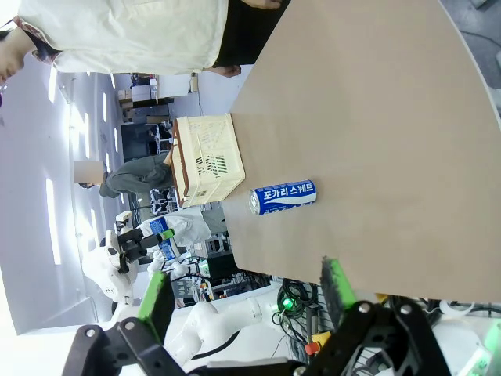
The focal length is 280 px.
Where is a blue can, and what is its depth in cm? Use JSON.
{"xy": [272, 199], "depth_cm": 54.1}
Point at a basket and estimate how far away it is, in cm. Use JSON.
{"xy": [207, 168], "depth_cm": 91.6}
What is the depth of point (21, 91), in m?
2.141
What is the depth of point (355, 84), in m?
0.403
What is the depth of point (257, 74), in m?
0.728
